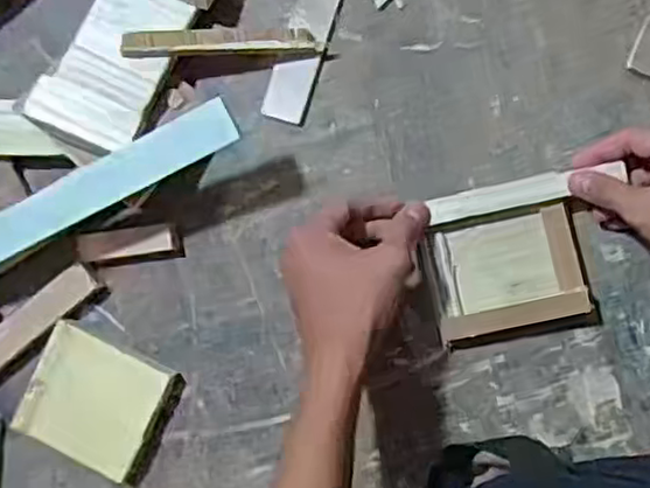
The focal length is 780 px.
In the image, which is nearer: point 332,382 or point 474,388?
point 332,382

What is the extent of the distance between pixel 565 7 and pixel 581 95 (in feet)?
0.221

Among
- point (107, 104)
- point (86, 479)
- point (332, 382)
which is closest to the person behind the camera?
point (332, 382)

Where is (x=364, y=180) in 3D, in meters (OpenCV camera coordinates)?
(0.030, -0.048, 0.581)

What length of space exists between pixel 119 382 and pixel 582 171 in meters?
0.375

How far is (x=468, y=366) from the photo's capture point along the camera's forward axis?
0.577 metres

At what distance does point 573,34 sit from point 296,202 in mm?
243

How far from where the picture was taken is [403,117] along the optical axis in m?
0.580

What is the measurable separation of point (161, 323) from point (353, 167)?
0.191 m

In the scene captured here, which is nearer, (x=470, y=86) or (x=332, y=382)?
(x=332, y=382)

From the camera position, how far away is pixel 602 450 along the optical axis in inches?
22.16

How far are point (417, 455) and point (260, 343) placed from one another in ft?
0.474

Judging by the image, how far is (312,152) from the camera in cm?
58.9

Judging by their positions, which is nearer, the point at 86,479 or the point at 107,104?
the point at 107,104

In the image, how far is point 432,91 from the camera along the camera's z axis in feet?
1.896

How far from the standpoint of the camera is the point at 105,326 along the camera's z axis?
60.8 centimetres

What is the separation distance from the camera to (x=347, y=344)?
0.470m

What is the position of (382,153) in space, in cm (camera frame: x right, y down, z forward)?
(4.3, -6.8, 58.0)

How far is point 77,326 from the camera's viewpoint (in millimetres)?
603

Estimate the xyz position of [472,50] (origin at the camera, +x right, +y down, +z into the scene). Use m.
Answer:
(0.111, -0.145, 0.574)

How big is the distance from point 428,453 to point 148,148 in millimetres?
301

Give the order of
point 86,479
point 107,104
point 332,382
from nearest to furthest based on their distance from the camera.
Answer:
point 332,382
point 107,104
point 86,479

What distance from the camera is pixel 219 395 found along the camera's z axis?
604mm
